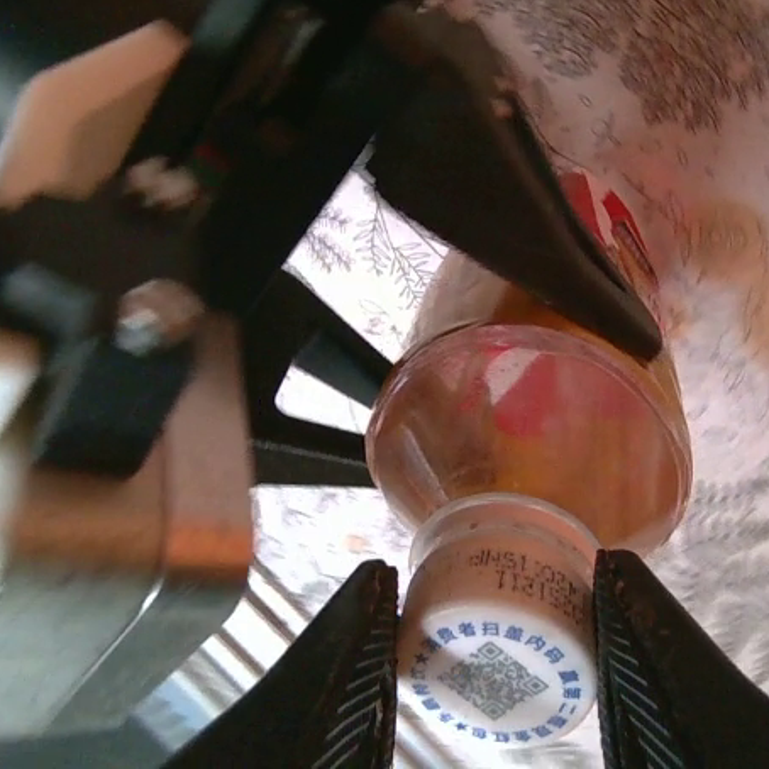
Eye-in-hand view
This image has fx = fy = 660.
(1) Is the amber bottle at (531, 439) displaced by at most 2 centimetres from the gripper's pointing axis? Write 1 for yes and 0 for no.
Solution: 1
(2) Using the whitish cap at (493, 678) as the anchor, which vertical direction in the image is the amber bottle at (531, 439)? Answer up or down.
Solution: Up.
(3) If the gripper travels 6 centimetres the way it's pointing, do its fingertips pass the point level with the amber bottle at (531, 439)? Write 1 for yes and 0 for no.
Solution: 1
